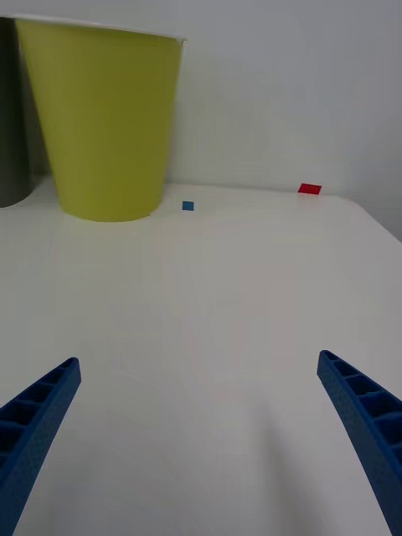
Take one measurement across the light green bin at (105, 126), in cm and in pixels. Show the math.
Physical size ≈ 22.9 cm
Opposite edges: (75, 215), (99, 29)
Size in the image = √((99 - 75)² + (215 - 29)²) = 188 px
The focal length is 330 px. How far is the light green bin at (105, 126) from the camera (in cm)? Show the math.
Distance from the camera = focal length · physical size / size in the image = 330 · 22.9 / 188 = 40.2 cm
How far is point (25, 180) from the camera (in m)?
0.500
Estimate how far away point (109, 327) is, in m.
0.294
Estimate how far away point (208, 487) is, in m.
0.191
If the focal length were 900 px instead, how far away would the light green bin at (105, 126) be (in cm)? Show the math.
Distance from the camera = focal length · physical size / size in the image = 900 · 22.9 / 188 = 109.6 cm
